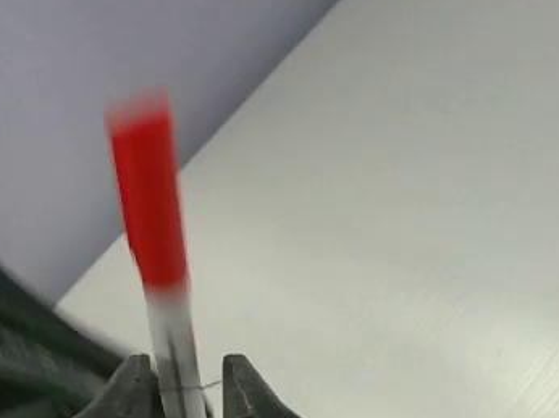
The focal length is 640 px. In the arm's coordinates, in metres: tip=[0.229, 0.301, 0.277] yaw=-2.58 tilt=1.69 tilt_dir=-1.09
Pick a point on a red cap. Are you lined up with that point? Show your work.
Red cap: at (165, 268)
Spot straight below the gripper: (186, 368)
Offset right in the image: about 0.012 m, ignoring height (the point only appears left of the landing spot because of the viewpoint)
Offset up in the image: about 0.006 m
Image right, in the arm's axes = (cos(yaw), sin(yaw)) = (cos(-2.58), sin(-2.58)) = (-0.846, -0.533)
Image up, in the arm's axes = (-sin(yaw), cos(yaw)) = (0.533, -0.846)
Move = offset right * image right + offset up * image up = 0.012 * (-0.846, -0.533) + 0.006 * (0.533, -0.846) = (-0.007, -0.011) m
Target = tip + move = (0.229, 0.301) + (-0.007, -0.011) = (0.222, 0.290) m
Distance to move = sqrt((-0.007)^2 + (-0.011)^2) = 0.013 m
Lined up (within 0.02 m)? 0.013 < 0.02, so yes
